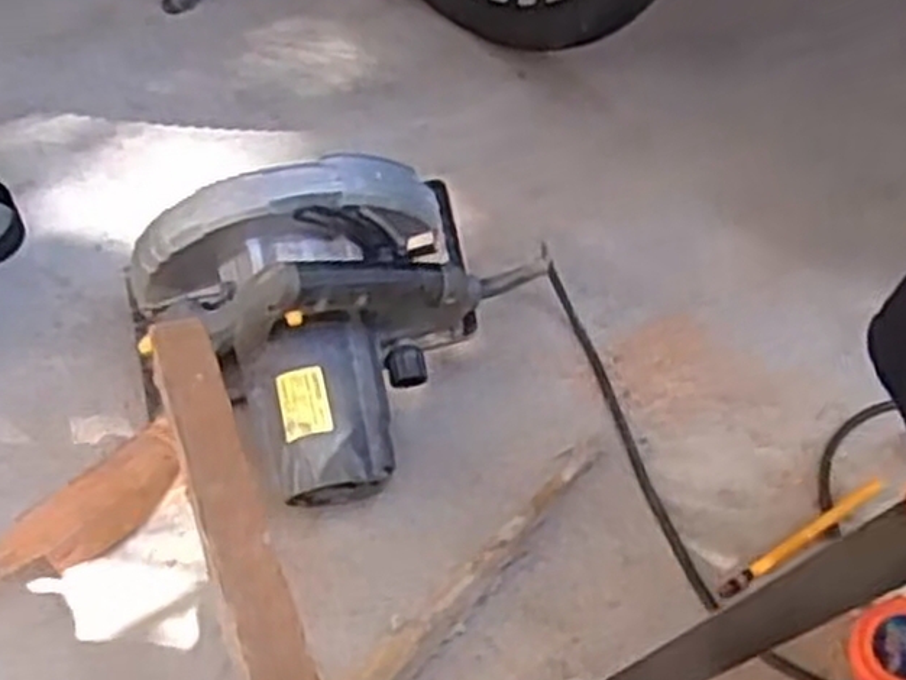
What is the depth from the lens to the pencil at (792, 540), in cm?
78.5
